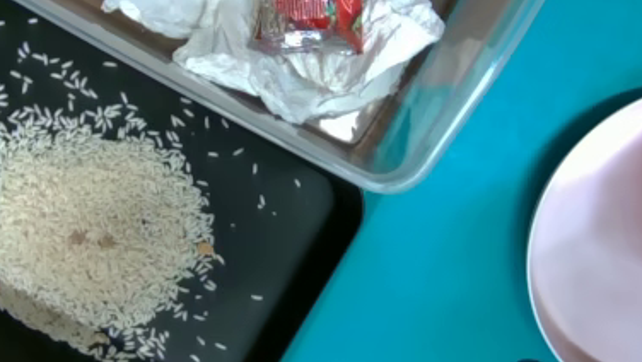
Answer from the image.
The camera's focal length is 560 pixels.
the spot at 287,60 depth ... 281 millimetres
3D dist the spot at 2,40 to the spot at 606,260 ... 371 millimetres
the spot at 2,40 distance to camera ... 295 millimetres
depth reading for the spot at 634,245 ... 346 millimetres
the spot at 620,272 depth ... 346 millimetres
distance camera to the spot at 144,267 ... 316 millimetres
